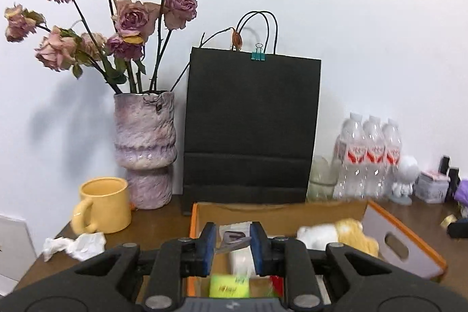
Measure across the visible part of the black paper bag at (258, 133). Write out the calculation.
True span ≈ 25.5 cm
Endpoints: (184, 128), (315, 138)
Apparent span = √((315 − 184)² + (138 − 128)²) = 131 px
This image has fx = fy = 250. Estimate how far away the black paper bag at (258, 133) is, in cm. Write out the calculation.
Depth = focal length × true span ÷ apparent span = 250 × 25.5 ÷ 131 = 48.7 cm
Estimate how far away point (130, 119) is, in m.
0.44
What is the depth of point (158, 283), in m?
0.07
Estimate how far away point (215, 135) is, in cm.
47.4
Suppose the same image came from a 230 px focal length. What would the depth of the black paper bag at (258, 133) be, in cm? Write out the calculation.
Depth = focal length × true span ÷ apparent span = 230 × 25.5 ÷ 131 = 44.8 cm
